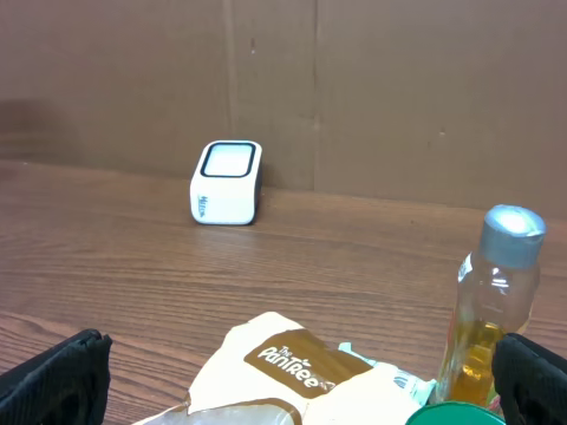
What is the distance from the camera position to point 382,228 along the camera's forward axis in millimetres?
530

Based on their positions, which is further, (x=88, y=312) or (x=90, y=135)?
(x=90, y=135)

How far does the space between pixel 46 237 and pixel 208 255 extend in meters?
0.229

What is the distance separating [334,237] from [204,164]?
21.6cm

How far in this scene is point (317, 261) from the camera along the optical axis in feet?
1.502

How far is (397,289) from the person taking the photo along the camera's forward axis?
405 millimetres

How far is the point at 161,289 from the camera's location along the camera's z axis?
0.421 m

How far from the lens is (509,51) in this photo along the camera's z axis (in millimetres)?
479

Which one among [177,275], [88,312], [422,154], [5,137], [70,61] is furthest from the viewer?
[5,137]

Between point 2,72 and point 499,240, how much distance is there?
93.3 centimetres

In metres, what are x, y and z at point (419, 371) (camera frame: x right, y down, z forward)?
(0.113, 0.131, 0.307)

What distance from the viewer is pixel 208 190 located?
530 mm

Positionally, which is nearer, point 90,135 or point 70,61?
point 70,61

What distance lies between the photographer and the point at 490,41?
48.1 centimetres

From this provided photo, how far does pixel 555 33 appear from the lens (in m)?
0.454

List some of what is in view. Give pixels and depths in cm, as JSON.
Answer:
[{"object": "bag", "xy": [289, 366], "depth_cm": 25.0}, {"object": "bottle", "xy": [489, 309], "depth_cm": 20.5}, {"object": "scanner", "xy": [227, 183], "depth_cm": 53.0}]

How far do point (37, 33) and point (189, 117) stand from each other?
0.325 meters

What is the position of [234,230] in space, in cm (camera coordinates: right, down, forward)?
(-6.6, 2.5, 53.5)
